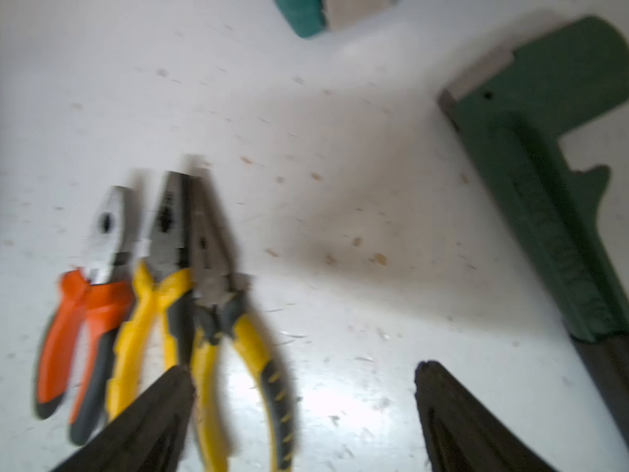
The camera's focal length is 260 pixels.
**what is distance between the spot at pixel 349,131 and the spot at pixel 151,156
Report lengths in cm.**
12.5 cm

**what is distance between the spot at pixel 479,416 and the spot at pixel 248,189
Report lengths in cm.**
13.4 cm

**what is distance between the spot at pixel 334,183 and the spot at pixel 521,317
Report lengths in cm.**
10.8 cm

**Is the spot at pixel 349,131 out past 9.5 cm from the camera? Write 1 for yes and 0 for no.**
1

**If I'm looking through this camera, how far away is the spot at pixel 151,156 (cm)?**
16.2 cm

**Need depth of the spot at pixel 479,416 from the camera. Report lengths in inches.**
2.8 in

